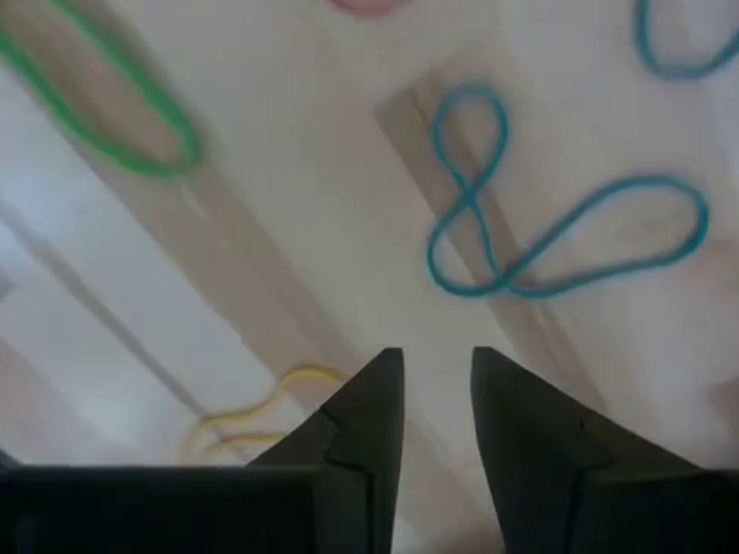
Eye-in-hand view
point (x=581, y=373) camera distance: 190 millimeters.
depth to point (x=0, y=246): 188 millimeters.
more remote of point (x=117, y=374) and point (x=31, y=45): Point (x=117, y=374).
